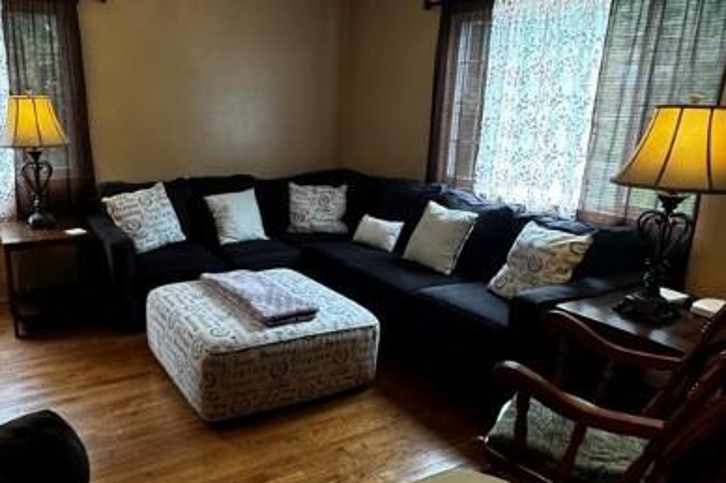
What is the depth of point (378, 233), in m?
4.125
